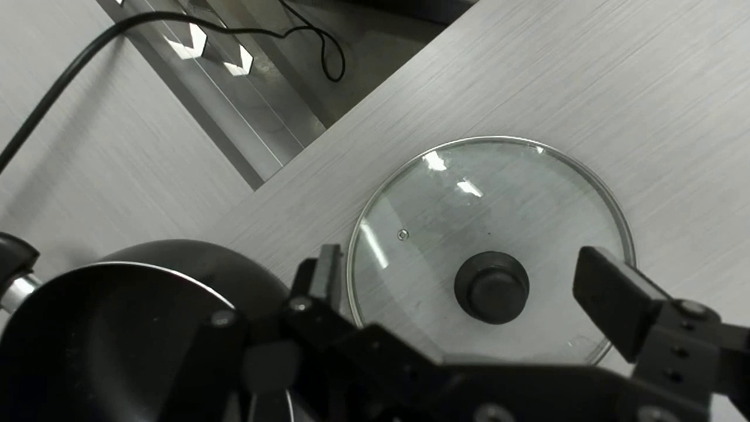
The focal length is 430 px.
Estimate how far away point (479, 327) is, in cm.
40.3
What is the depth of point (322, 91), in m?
1.252
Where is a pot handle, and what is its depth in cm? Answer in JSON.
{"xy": [19, 283], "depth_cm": 32.8}
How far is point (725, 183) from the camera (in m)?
0.357
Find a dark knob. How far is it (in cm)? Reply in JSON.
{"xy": [490, 285], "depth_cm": 33.2}
